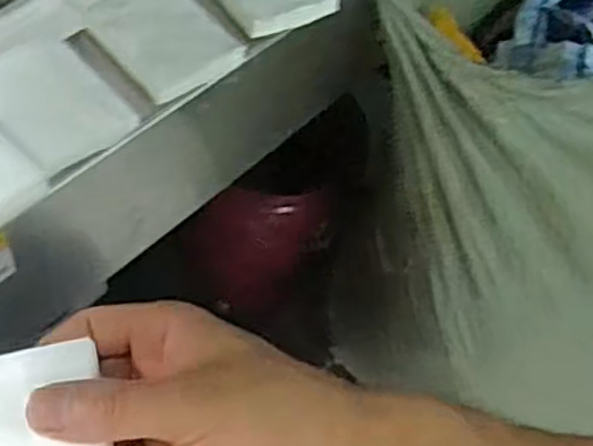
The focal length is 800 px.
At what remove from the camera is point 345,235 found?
1.175 m

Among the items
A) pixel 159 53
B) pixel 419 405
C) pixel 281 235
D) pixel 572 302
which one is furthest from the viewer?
pixel 281 235

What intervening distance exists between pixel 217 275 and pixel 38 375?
0.953 m

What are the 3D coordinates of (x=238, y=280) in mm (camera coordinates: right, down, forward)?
(-94, 90, 1286)

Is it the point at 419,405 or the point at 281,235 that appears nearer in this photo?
the point at 419,405

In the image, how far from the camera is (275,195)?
1.213 meters

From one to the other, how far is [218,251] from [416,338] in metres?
0.376

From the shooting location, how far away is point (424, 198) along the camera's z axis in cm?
81.1

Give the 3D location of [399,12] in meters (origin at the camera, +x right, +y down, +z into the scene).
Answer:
(0.081, -0.167, 0.634)

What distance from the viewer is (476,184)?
769 mm

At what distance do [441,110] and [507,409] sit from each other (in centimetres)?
46.8

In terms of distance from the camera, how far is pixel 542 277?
0.874 meters

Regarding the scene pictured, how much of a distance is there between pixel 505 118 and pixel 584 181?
12.7cm

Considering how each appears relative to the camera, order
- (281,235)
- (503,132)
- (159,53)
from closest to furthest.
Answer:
(159,53), (503,132), (281,235)

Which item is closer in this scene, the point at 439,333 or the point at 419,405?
the point at 419,405

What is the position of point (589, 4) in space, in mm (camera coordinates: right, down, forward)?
(357, -271, 1018)

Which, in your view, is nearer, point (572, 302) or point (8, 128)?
point (8, 128)

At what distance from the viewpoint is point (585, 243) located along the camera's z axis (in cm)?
84.1

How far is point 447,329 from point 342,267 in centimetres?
26.7

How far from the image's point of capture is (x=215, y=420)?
0.336 m

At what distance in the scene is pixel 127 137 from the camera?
1.583ft

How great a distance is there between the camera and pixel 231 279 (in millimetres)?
1291

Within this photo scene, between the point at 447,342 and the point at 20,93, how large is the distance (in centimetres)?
64.9
